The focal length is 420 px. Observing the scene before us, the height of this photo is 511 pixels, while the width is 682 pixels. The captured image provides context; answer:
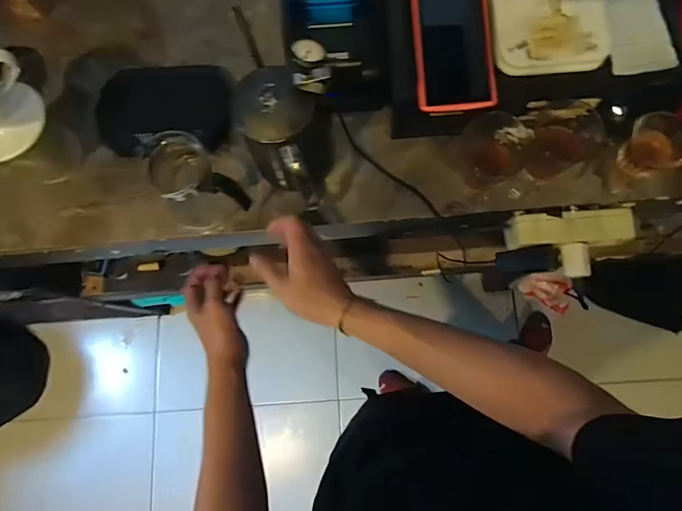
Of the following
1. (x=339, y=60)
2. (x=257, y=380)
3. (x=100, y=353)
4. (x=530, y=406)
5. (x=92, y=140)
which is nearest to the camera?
(x=530, y=406)

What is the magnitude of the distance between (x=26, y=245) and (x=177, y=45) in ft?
1.13

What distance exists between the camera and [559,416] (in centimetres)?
32.9

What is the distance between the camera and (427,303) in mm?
1375

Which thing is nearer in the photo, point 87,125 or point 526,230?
point 526,230

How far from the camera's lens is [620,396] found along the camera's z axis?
1.29m

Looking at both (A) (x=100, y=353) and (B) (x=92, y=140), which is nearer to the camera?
(B) (x=92, y=140)

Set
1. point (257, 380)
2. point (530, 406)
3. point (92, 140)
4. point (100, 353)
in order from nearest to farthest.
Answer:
point (530, 406)
point (92, 140)
point (257, 380)
point (100, 353)

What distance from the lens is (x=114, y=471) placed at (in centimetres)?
143.3

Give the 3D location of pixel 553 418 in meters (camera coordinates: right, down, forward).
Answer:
(0.172, 0.132, 0.333)

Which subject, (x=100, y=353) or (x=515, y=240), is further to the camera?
(x=100, y=353)

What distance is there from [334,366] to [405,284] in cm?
34.8

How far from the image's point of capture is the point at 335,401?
4.293 feet

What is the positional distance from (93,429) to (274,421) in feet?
2.12

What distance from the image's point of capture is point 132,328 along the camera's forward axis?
4.841 ft

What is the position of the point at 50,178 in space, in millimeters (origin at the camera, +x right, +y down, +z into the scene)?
(-375, -100, 576)

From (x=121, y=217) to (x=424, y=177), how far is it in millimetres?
402

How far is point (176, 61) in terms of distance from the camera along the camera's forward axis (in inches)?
24.74

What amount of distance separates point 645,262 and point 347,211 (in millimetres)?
1150

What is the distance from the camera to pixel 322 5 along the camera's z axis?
520 mm

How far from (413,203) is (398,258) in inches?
17.33

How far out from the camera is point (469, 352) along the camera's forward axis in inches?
14.97

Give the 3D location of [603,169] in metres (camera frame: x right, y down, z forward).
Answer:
(0.338, -0.110, 0.525)
